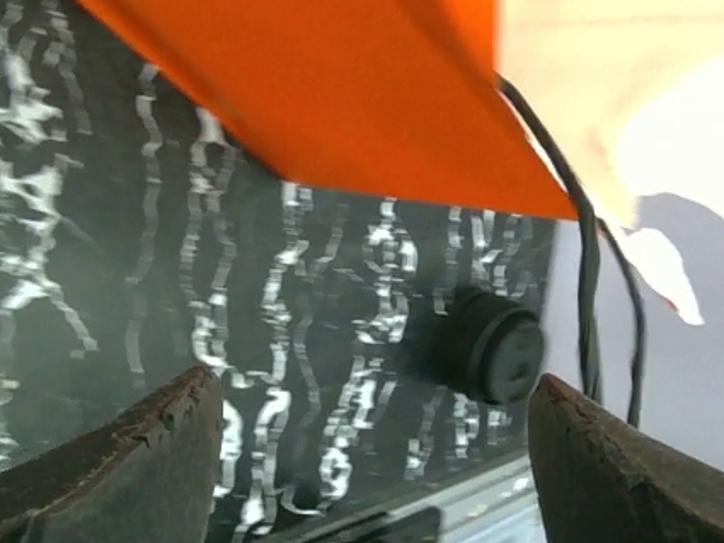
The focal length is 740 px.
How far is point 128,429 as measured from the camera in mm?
109

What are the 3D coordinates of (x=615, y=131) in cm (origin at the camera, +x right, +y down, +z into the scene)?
(10.9, -6.0, 31.6)

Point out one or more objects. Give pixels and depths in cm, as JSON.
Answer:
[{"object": "orange bag", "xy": [322, 24], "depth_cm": 25.5}]

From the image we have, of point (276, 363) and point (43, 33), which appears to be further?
point (276, 363)

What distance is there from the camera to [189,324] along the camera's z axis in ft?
1.41

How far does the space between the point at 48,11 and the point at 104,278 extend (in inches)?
5.11

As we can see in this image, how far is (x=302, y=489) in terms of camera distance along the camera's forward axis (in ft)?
1.72

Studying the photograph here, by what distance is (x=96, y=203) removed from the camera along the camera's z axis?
0.38m

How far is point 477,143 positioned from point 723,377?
1.612 ft

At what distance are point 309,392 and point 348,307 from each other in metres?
0.07

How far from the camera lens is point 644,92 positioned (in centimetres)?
31.7

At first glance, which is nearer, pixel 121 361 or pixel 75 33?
pixel 75 33

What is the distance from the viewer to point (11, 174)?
1.124ft

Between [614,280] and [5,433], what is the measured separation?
56.0 cm

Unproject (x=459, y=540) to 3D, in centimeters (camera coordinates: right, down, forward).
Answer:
(9.4, 26.0, 69.8)

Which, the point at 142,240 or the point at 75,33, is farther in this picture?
the point at 142,240

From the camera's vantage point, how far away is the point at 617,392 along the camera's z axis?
724mm

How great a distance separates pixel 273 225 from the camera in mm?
459
